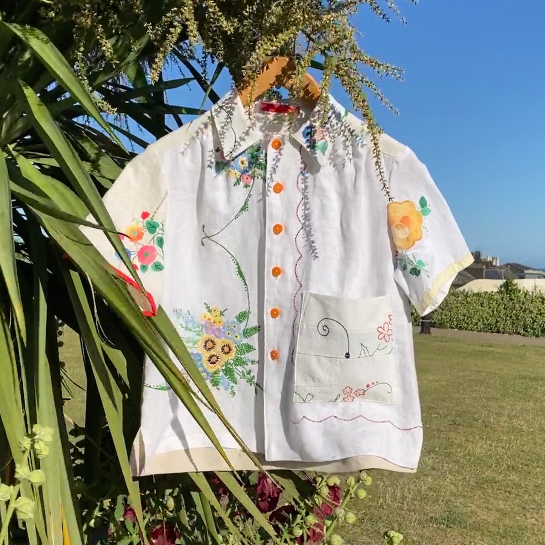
Input: How much is the distance from the wooden coat hanger at pixel 278,79 to the white linen shirt at pixel 286,286?
Output: Roughly 0.39 metres in a straight line.
Input: How much is the distance from the surface at 212,277 to the surface at 223,206?
Output: Roughly 0.14 metres in a straight line.
Input: How much is the distance from the surface at 341,308 to the surface at 295,421?
Output: Roughly 0.23 metres in a straight line.
Input: how far away is the wooden coat hanger from the camera in this shot
Output: Around 1.66 metres.
